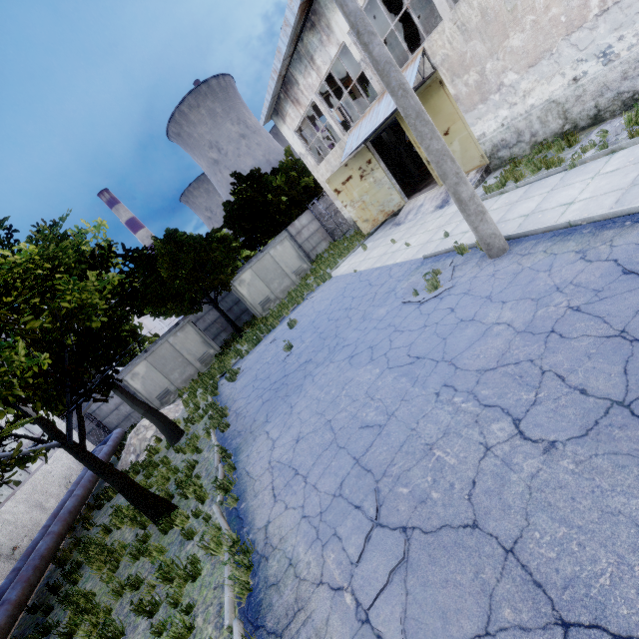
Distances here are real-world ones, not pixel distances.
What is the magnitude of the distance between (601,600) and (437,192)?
1584cm

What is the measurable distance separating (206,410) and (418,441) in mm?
10985

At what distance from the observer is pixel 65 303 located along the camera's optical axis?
677 cm

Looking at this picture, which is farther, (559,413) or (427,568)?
(559,413)

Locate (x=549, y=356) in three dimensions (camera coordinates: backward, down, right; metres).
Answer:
(-4.43, 0.52, 3.19)

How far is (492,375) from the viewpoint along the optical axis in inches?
191

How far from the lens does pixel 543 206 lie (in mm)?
7941

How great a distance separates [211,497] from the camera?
774 centimetres

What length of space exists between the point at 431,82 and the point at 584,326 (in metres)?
12.2

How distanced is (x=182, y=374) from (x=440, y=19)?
34.1m

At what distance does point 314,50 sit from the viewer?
1525 cm

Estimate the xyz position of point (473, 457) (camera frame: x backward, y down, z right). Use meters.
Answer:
(-4.03, 1.74, 1.94)

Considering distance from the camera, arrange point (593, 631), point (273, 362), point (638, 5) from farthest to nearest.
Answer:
1. point (273, 362)
2. point (638, 5)
3. point (593, 631)

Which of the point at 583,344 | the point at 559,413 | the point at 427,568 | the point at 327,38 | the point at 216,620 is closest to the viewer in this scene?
the point at 427,568

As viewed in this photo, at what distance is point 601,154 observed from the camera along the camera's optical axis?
309 inches

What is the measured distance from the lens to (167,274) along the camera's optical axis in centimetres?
1795

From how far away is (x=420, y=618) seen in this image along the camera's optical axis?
10.2ft

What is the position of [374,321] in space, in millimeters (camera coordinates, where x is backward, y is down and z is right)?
(-9344, 73, 1621)

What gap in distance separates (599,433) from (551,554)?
1.32 meters

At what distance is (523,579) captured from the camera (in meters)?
2.83

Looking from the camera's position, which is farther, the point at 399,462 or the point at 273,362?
the point at 273,362

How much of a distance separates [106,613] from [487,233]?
11600 mm

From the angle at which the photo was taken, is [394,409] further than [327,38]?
No
